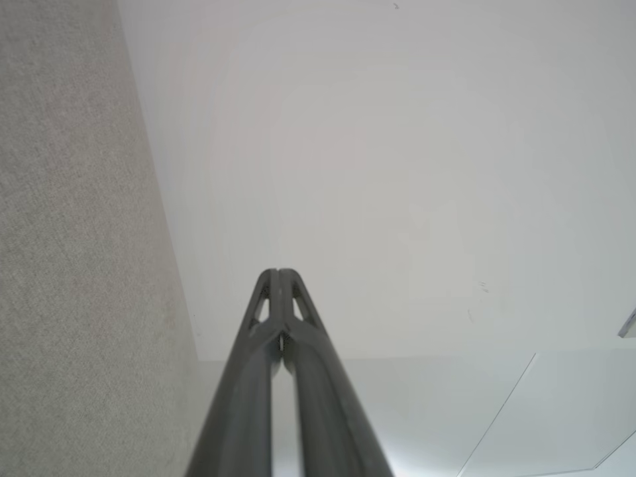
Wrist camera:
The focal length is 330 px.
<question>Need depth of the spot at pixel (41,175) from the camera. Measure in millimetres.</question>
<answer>176</answer>
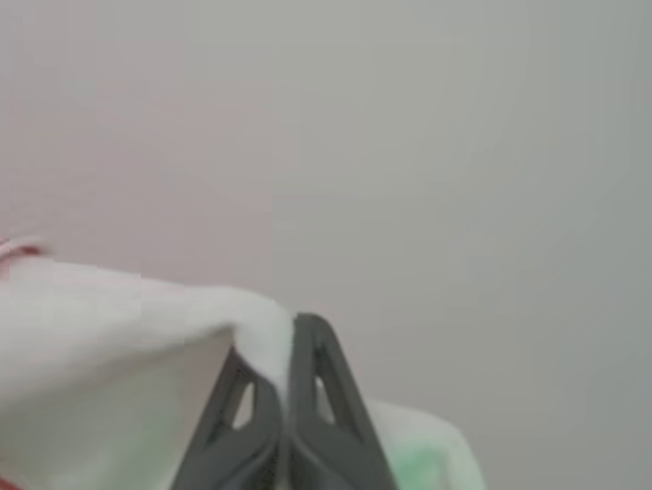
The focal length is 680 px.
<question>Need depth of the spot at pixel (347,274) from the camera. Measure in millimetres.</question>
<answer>308</answer>
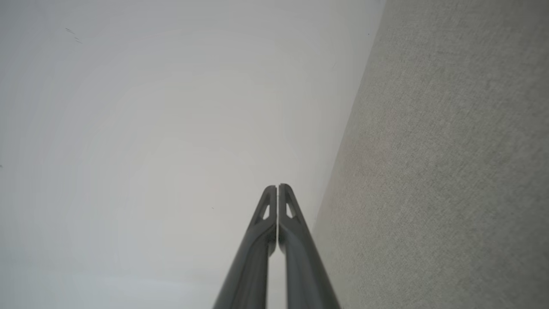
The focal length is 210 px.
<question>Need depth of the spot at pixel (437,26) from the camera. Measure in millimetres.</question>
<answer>190</answer>
